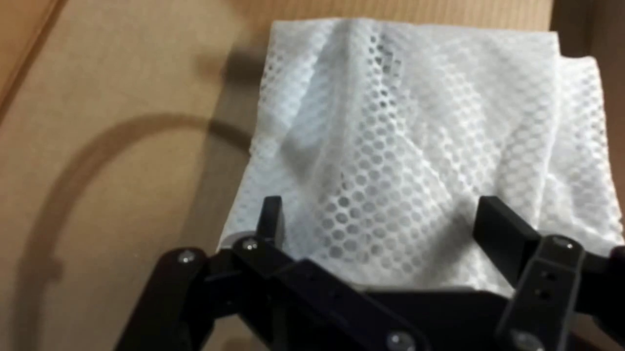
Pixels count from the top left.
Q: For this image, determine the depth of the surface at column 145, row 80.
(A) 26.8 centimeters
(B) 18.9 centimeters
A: B
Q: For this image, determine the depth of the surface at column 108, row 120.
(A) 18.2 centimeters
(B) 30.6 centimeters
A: A
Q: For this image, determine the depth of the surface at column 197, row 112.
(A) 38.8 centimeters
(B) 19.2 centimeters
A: B
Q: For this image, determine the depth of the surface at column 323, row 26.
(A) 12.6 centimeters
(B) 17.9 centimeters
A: B
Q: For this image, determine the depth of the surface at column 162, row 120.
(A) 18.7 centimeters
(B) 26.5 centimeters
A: A
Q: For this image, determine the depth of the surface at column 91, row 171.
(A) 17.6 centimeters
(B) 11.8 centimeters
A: A
